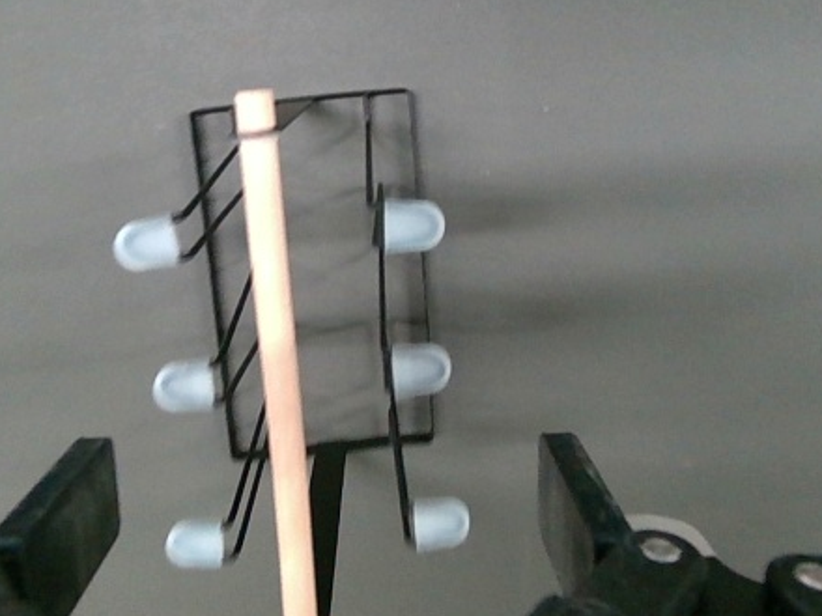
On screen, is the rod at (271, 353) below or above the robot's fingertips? Above
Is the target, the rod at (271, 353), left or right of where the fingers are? Left
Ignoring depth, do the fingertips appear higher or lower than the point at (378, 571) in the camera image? Higher
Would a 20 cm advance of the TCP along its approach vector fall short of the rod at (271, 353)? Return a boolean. False
